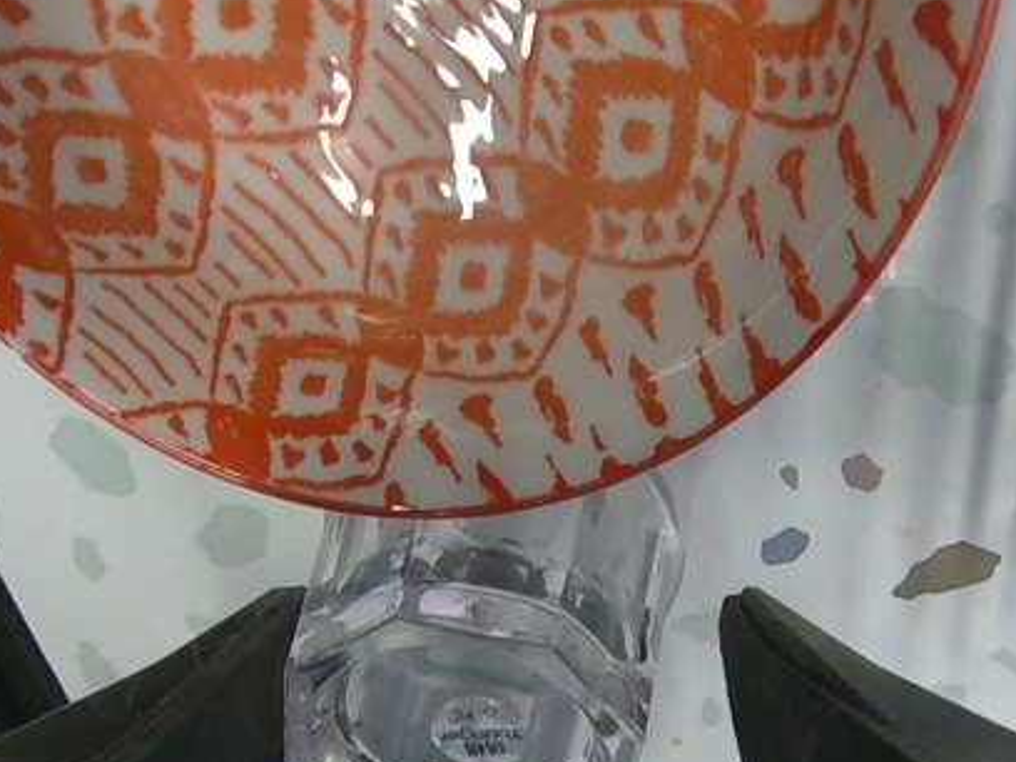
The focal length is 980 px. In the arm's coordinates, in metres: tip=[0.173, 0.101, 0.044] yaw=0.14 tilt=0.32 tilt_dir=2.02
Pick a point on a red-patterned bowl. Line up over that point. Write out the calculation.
Red-patterned bowl: at (434, 197)
Going straight down, the gripper lands at: (513, 610)
Gap right in the image ≈ -0.013 m
Gap up in the image ≈ 0.055 m
Image right, in the arm's axes = (cos(yaw), sin(yaw)) = (cos(0.14), sin(0.14)) = (0.990, 0.140)
Image up, in the arm's axes = (-sin(yaw), cos(yaw)) = (-0.140, 0.990)
Move = gap right × image right + gap up × image up = -0.013 × (0.990, 0.140) + 0.055 × (-0.140, 0.990) = (-0.021, 0.053) m
New position = tip + move = (0.173, 0.101) + (-0.021, 0.053) = (0.152, 0.154) m
Length of the move = √((-0.021)² + 0.053²) = 0.057 m
Lined up already (within 0.02 m)? 0.057 ≥ 0.02, so no
